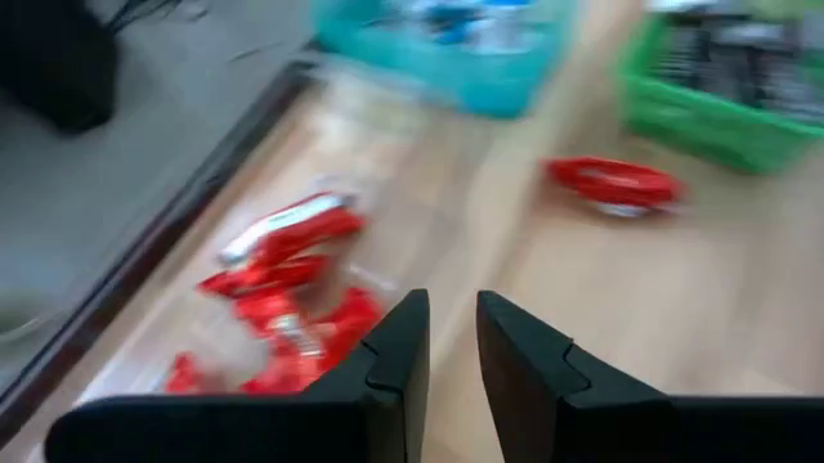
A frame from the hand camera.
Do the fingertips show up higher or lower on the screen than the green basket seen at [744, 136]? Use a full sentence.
The fingertips are lower in the photo.

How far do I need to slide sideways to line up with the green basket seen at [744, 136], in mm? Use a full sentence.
The left/right displacement of the green basket seen at [744, 136] relative to the tool tip is 168 mm right.

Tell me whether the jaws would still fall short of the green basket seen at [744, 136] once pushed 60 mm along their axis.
yes

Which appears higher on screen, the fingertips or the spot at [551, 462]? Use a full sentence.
In the frame, the fingertips appear higher than the spot at [551, 462].

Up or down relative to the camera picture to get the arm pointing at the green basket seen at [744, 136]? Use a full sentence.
In the gripper's camera frame, the direction toward the green basket seen at [744, 136] is up.

